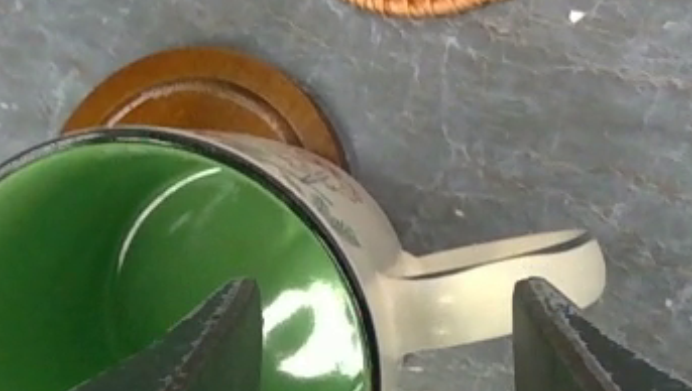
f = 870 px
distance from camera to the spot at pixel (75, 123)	309 mm
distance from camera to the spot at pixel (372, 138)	289 mm
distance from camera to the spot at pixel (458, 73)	284 mm
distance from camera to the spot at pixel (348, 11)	296 mm
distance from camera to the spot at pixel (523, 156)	276 mm
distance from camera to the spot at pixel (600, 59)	273 mm
